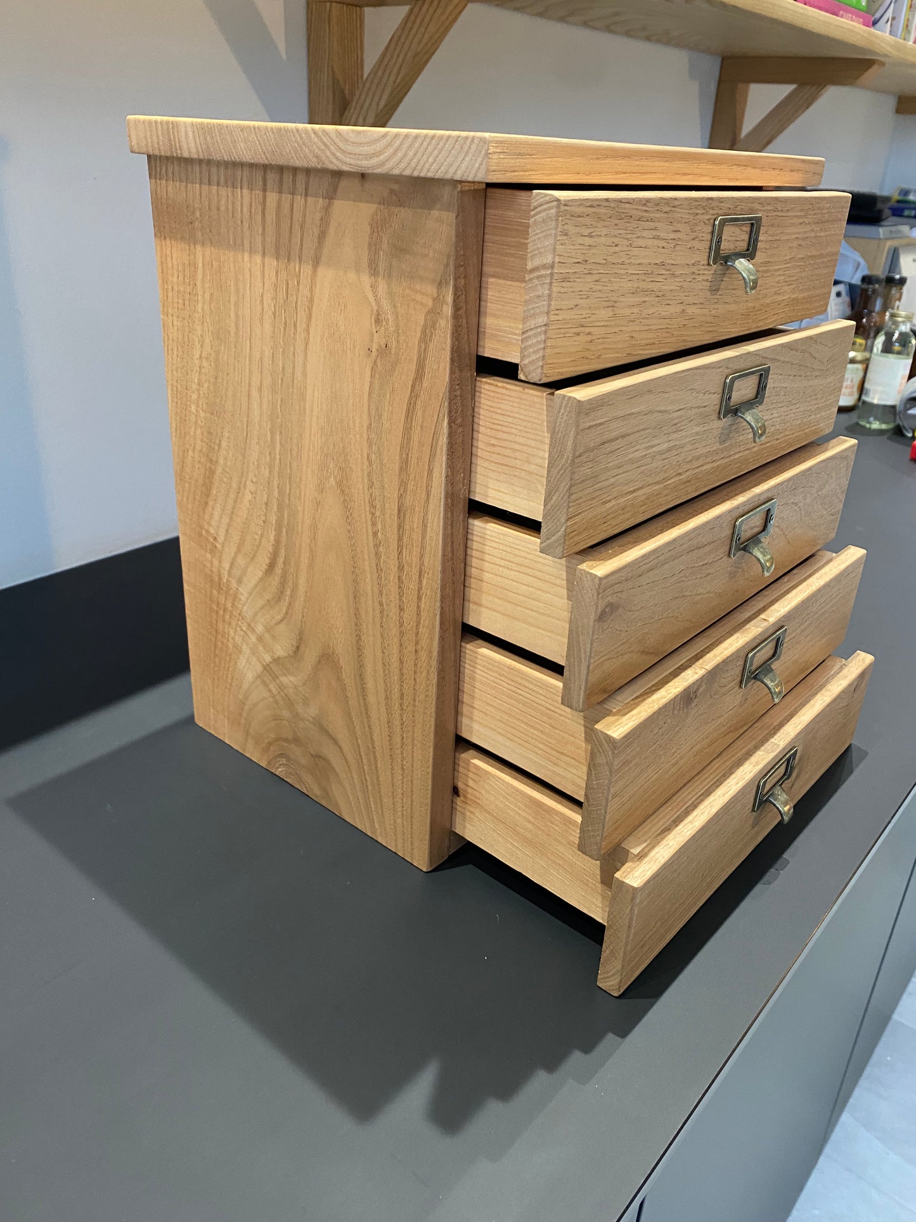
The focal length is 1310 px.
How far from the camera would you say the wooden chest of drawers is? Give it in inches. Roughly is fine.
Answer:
Roughly 27 inches.
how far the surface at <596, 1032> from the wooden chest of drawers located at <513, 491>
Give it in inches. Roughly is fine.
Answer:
Roughly 12 inches.
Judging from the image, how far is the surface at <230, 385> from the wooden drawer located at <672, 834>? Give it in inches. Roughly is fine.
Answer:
Roughly 15 inches.
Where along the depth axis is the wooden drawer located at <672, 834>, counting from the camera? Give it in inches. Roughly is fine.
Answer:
Roughly 29 inches.
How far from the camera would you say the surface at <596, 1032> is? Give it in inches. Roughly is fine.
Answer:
Roughly 28 inches.
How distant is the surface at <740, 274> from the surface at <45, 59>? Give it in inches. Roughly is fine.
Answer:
Roughly 19 inches.
